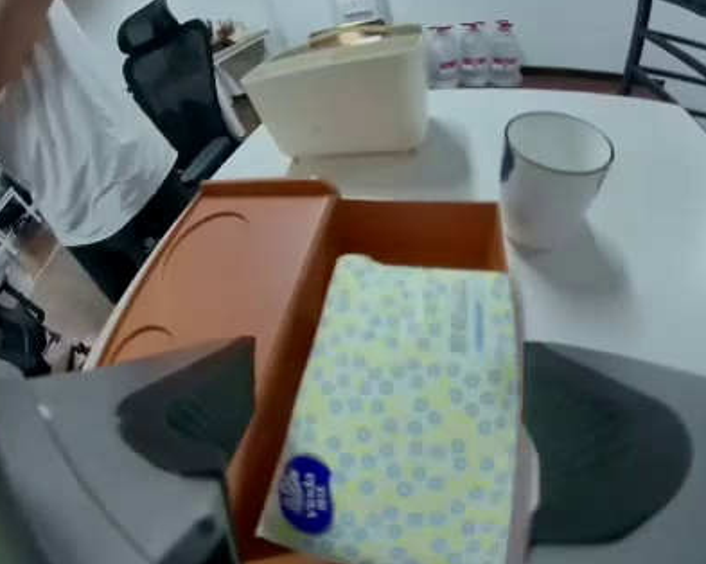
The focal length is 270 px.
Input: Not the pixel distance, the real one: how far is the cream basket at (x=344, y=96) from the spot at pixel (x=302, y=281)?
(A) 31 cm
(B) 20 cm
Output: (B) 20 cm
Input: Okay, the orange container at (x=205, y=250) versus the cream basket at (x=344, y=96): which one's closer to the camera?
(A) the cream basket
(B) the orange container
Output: (B) the orange container
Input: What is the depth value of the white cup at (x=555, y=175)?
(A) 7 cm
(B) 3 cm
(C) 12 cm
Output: (C) 12 cm
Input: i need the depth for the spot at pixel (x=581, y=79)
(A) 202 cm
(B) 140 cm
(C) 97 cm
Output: (B) 140 cm
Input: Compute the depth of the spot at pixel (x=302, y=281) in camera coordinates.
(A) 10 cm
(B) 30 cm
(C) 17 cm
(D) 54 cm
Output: (C) 17 cm
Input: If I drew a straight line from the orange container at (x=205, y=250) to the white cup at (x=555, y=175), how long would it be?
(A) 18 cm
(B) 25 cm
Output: (B) 25 cm
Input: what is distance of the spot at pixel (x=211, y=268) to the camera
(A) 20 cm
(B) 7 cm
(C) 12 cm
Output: (A) 20 cm
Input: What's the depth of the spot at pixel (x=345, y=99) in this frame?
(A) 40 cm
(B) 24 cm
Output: (B) 24 cm
